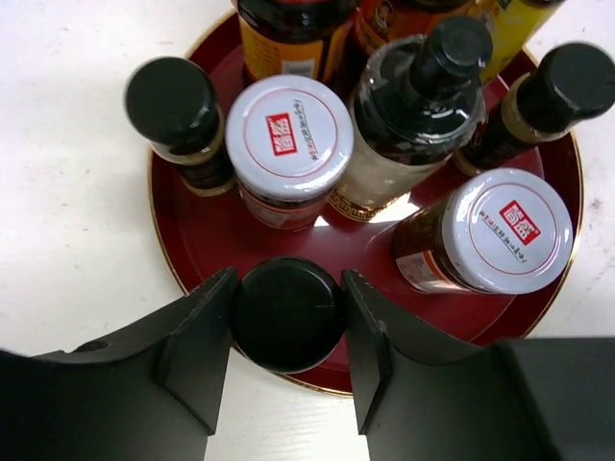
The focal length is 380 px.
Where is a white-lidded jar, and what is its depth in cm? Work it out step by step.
Pixel: (289, 125)
Edge pixels: (228, 117), (338, 178)
Span in the image = √((338 − 228)² + (178 − 117)²) = 126 px
True span ≈ 5.9 cm
Depth = focal length × true span ÷ span in the image = 380 × 5.9 ÷ 126 = 17.8 cm
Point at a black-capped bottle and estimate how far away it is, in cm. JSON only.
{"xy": [569, 90], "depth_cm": 17.9}
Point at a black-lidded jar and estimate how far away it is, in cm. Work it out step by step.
Pixel: (174, 110)
Edge pixels: (147, 138), (222, 115)
Span in the image = √((222 − 147)² + (138 − 115)²) = 78 px
True span ≈ 3.6 cm
Depth = focal length × true span ÷ span in the image = 380 × 3.6 ÷ 78 = 17.5 cm
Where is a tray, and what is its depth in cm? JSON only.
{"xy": [206, 237], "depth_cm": 26.1}
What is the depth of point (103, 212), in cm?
26.4
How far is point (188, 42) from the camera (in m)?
0.29
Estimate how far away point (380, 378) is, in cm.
8.0
